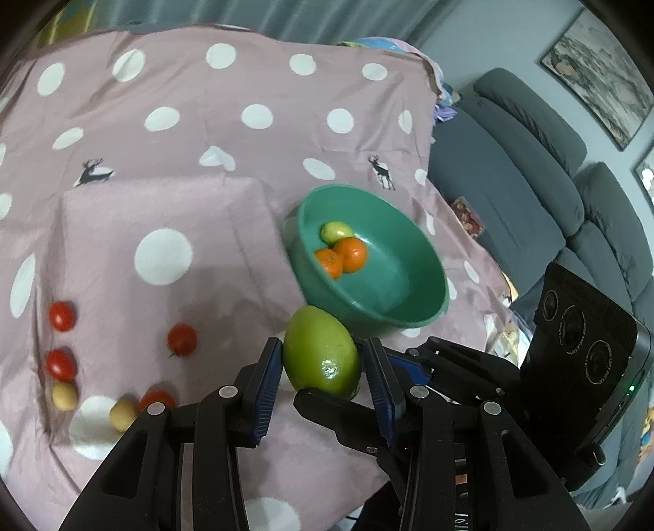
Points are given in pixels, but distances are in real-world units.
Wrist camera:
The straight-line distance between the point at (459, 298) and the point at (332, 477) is 42.3 cm.
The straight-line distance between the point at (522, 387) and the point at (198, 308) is 27.1 cm.
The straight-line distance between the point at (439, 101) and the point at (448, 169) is 27.1 cm.
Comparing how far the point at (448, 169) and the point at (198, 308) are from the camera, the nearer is the point at (198, 308).
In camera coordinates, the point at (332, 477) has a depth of 18.1 cm.
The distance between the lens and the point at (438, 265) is 31.9 cm.
